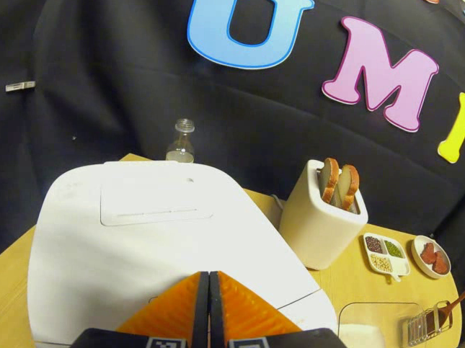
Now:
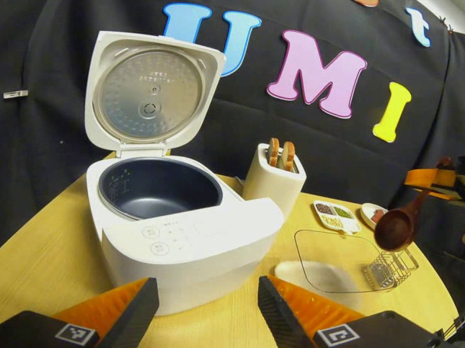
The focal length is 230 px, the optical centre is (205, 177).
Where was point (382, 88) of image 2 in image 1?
[452, 98]
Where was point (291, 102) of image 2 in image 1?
[351, 107]
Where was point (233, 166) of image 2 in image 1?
[272, 182]
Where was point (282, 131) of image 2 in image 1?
[337, 142]
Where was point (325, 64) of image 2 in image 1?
[393, 63]
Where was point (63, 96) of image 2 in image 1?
[74, 87]
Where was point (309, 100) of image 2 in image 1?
[373, 106]
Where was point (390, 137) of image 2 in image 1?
[453, 158]
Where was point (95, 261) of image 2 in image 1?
hidden
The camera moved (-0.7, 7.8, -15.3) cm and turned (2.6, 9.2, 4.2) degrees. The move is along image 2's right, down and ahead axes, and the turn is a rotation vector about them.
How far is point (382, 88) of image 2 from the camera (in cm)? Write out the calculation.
Match in image 1: (452, 98)
Lens distortion: too large to triangulate
Estimated depth ≈ 63.4 cm
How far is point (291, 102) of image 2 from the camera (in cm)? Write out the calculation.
Match in image 1: (351, 107)
Lens distortion: too large to triangulate
Estimated depth ≈ 70.3 cm
